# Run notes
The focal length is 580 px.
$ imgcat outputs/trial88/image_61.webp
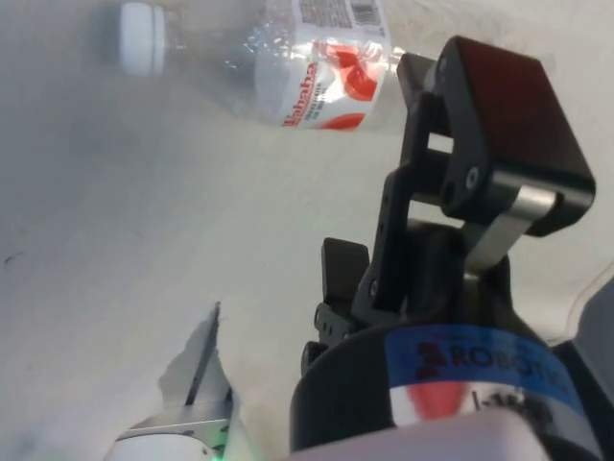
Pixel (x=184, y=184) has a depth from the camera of 37.7 centimetres.
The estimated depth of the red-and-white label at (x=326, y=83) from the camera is 27.6 centimetres.
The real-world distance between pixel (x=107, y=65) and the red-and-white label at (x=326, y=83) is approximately 11.8 centimetres.
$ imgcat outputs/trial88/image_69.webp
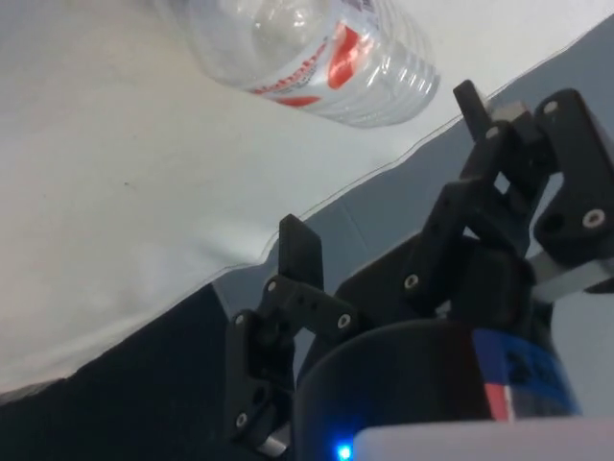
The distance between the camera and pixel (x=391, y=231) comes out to 116.3 centimetres.
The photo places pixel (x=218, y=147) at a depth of 40.9 centimetres.
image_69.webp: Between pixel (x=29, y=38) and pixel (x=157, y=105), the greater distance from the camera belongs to pixel (x=157, y=105).
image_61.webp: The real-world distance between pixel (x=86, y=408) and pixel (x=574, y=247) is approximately 47.6 centimetres.
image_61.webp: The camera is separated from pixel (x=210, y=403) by 59.0 centimetres.
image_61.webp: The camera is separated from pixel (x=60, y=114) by 31.9 centimetres.
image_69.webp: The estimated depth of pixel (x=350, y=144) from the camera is 54.3 centimetres.
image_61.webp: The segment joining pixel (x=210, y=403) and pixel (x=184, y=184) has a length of 29.4 centimetres.
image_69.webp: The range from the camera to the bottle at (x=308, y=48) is 22.1 centimetres.
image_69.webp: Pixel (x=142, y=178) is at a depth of 39.6 centimetres.
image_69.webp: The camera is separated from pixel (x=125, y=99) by 30.4 centimetres.
